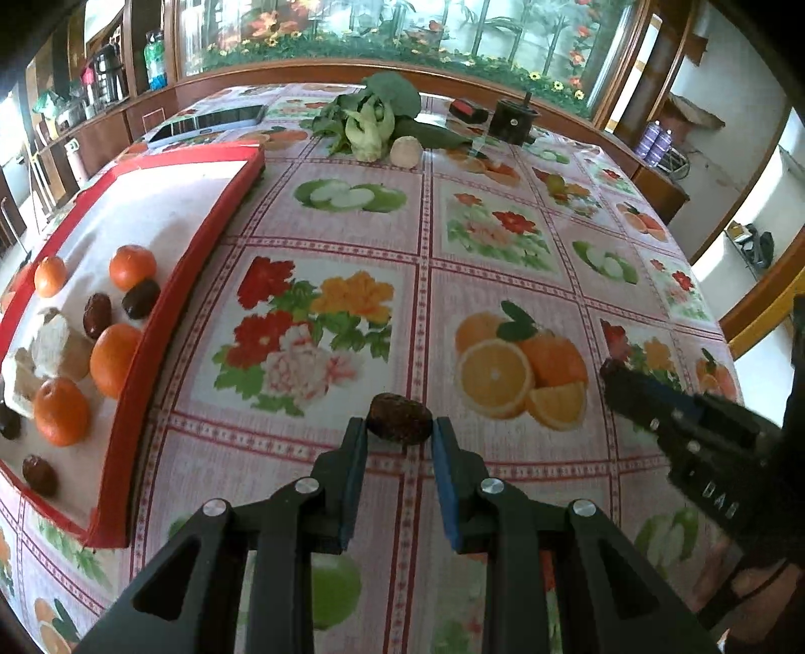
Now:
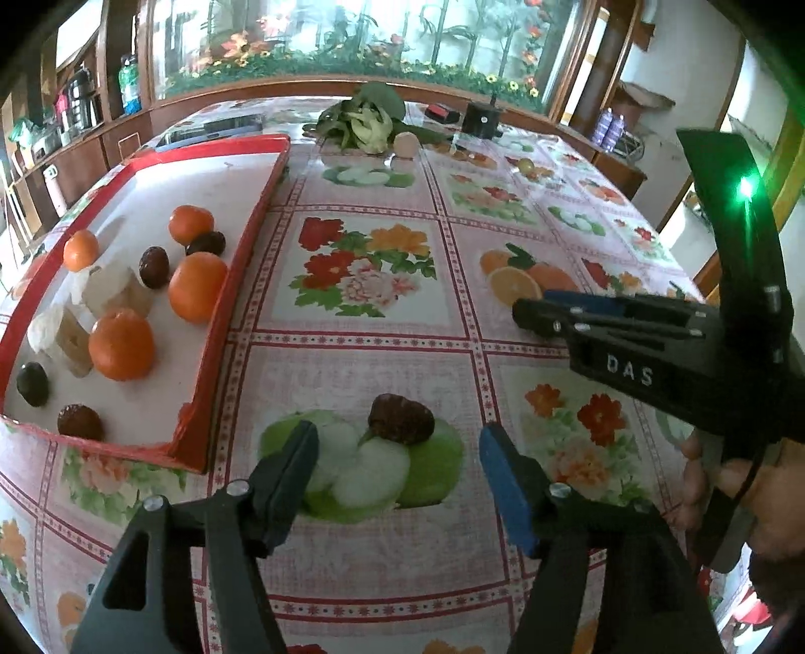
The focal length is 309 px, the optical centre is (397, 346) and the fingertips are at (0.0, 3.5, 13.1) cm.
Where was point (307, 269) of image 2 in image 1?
[235, 337]
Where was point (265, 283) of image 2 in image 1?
[191, 351]
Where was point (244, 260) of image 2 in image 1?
[171, 322]
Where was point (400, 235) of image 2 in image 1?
[358, 289]
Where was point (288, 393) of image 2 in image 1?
[195, 491]
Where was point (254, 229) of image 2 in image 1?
[182, 281]
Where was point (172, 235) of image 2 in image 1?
[113, 281]
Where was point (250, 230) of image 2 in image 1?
[174, 286]
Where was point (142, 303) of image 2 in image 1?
[80, 360]
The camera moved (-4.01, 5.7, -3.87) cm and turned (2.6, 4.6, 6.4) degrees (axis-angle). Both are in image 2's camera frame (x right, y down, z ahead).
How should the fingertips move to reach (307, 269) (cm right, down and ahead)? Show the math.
Match in image 1: (235, 337)
Lens distortion: too large to triangulate
Depth by eye ~ 17.4 cm
Right of the camera ~ -5.3 cm
Down from the camera ~ -4.6 cm
From the fingertips = (right, down, depth) - fingertips = (-5.3, -4.6, 17.4) - (0.0, 3.5, 13.1) = (-5.3, -8.1, 4.3) cm
Between the fingers? no
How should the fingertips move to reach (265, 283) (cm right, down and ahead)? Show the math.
Match in image 1: (191, 351)
Lens distortion: too large to triangulate
Depth by eye ~ 16.4 cm
Right of the camera ~ -7.6 cm
Down from the camera ~ -3.6 cm
From the fingertips = (right, down, depth) - fingertips = (-7.6, -3.6, 16.4) - (0.0, 3.5, 13.1) = (-7.6, -7.1, 3.3) cm
Between the fingers? no
